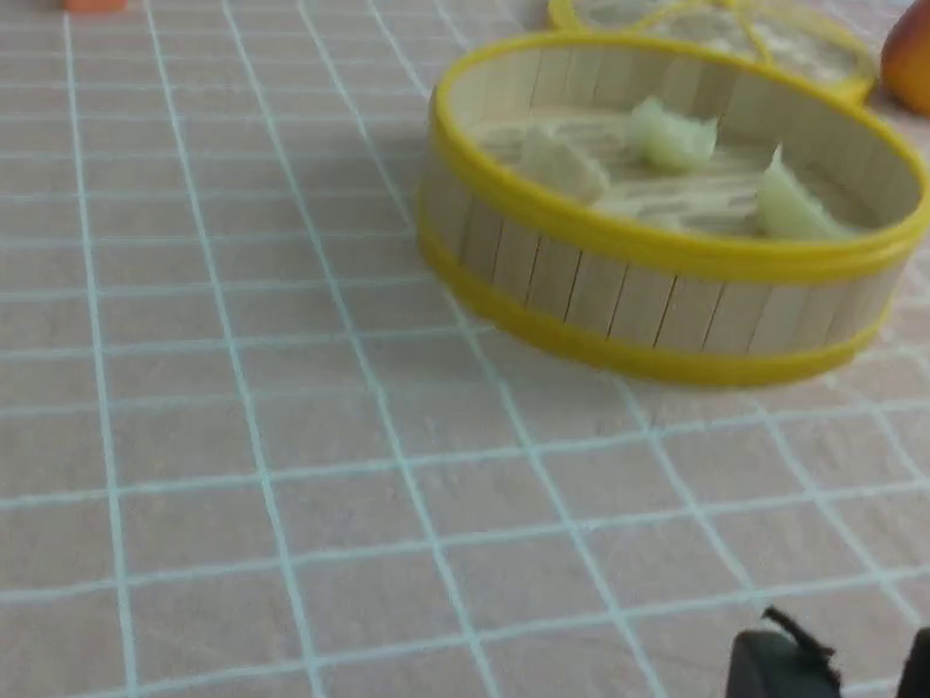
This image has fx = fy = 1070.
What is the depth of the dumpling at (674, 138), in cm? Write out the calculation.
Physical size ≈ 4.2 cm
Edge pixels: (629, 123), (712, 152)
Size in the image = √((712 − 629)² + (152 − 123)²) = 88 px
Depth = focal length × physical size ÷ size in the image = 1070 × 4.2 ÷ 88 = 51.1 cm
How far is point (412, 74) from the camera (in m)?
0.625
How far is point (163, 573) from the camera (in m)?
0.318
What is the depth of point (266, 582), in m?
0.320
